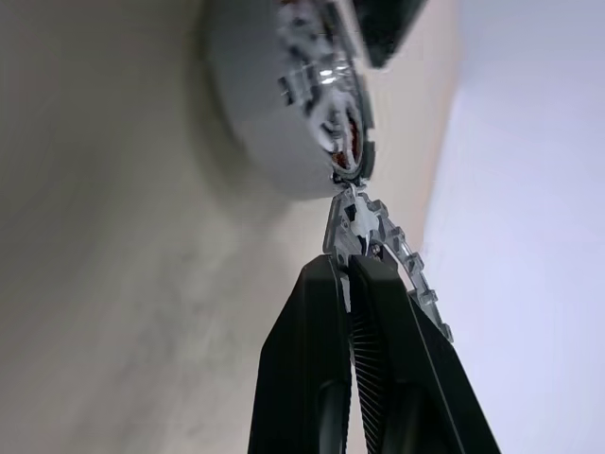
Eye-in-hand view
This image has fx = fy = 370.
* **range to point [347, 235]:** 11 centimeters
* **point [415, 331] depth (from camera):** 7 centimeters
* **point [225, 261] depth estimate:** 13 centimeters
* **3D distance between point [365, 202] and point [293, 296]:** 6 centimeters
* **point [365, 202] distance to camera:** 13 centimeters
